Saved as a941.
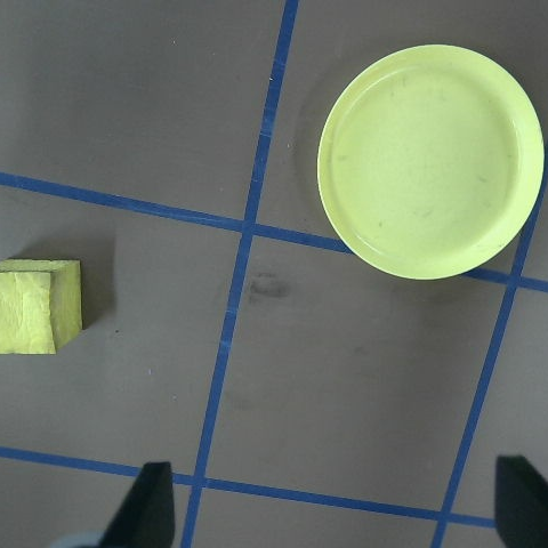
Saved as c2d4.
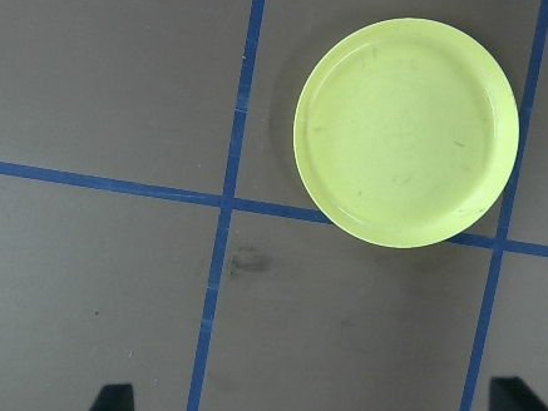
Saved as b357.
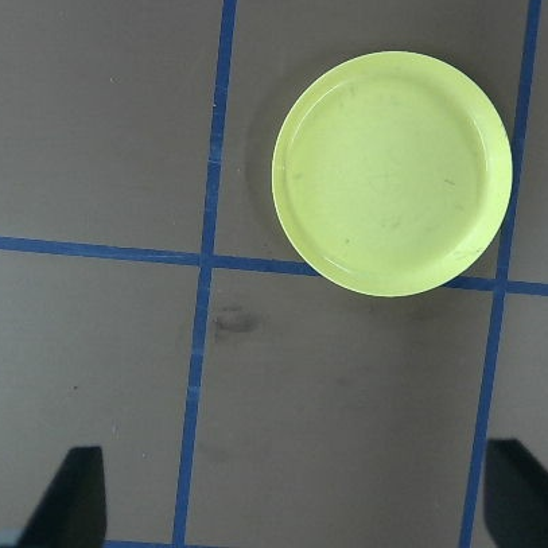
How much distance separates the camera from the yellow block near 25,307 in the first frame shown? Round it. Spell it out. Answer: Thirty-eight centimetres.
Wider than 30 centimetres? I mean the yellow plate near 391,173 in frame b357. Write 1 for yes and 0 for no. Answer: 0
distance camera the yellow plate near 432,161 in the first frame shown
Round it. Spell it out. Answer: Forty-three centimetres.
